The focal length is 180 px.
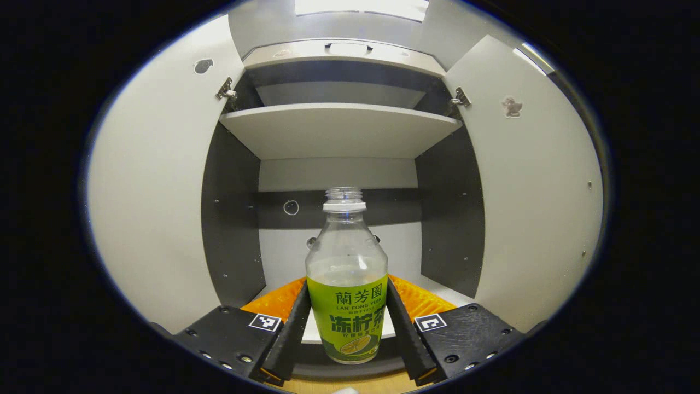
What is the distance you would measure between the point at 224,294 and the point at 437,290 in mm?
473

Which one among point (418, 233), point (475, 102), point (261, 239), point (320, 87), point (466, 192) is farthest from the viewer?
point (418, 233)

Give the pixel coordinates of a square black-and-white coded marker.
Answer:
[265, 322]

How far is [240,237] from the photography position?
323 mm

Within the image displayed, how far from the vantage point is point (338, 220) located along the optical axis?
11.4 cm

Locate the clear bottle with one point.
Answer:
(346, 257)

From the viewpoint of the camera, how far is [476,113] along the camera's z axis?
22.2 centimetres

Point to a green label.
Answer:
(349,320)

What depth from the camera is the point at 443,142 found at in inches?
14.32

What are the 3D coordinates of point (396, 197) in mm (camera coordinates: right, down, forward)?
(141, -4, 501)

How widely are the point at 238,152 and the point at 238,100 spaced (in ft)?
0.44

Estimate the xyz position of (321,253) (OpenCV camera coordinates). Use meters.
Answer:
(-0.018, 0.040, 0.108)

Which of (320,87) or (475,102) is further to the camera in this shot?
(320,87)

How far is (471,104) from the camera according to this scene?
22.5 centimetres

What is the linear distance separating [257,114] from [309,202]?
28.7 cm

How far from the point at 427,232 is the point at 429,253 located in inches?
2.76

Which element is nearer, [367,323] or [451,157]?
[367,323]

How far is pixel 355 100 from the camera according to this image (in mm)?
429

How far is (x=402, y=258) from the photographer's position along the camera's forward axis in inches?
19.01

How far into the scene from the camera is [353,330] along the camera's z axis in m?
0.09
